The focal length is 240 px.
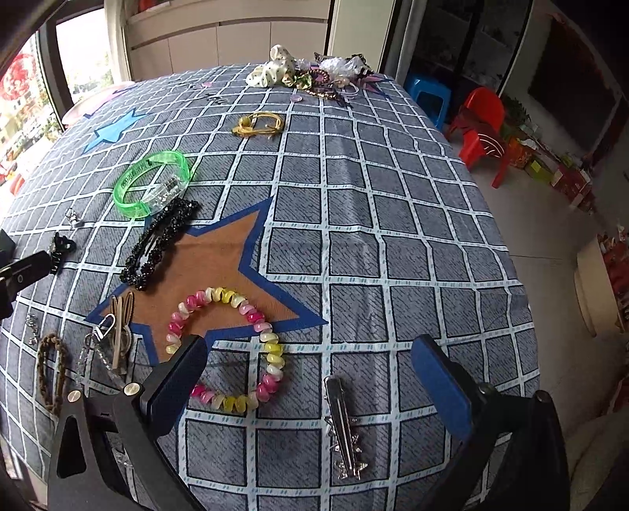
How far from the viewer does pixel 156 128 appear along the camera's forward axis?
232 millimetres

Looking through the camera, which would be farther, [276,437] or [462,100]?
[462,100]

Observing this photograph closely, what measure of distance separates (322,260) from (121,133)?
0.350 meters

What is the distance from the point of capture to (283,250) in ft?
0.513

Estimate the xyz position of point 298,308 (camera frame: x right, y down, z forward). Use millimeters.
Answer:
(-6, 23, 139)

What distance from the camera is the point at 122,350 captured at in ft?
0.365

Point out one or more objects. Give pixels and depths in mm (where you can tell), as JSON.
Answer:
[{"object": "coil band", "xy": [232, 346]}, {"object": "silver clip", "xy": [344, 429], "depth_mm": 103}]

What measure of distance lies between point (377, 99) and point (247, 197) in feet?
1.043

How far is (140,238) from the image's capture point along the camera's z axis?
14.3cm

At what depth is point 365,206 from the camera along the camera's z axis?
18.4 centimetres

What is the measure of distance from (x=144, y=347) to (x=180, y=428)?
0.053 metres

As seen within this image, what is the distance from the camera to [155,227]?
149 millimetres

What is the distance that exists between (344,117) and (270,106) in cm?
9.6

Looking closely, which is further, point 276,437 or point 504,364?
point 504,364

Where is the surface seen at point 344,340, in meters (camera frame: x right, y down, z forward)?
(0.021, 0.040, 0.131)

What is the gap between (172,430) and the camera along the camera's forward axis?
0.317 feet

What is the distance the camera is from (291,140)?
0.221m

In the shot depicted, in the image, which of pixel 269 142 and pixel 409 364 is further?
pixel 269 142
